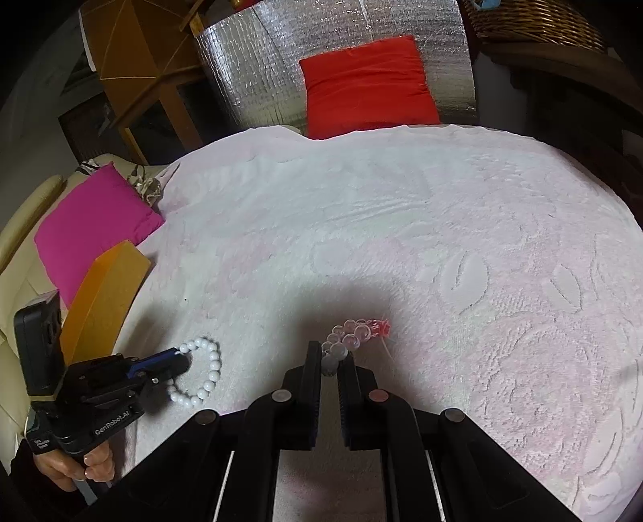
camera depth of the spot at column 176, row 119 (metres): 0.68
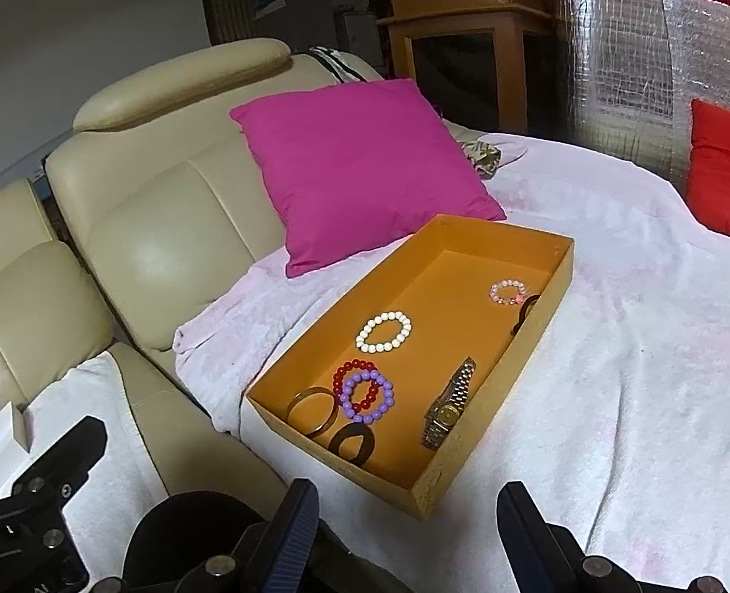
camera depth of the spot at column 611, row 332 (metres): 0.41
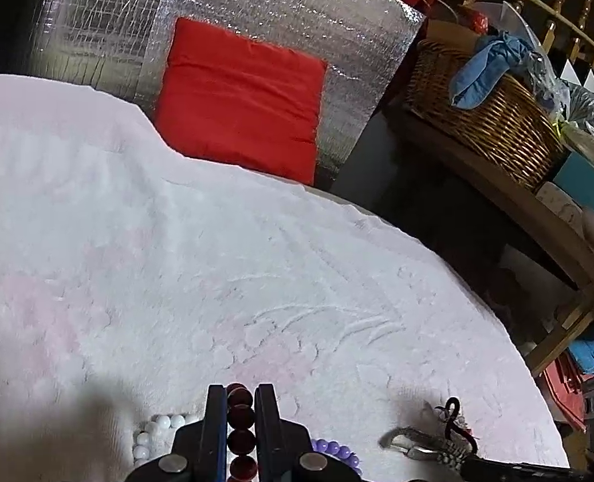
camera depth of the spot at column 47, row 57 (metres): 0.67
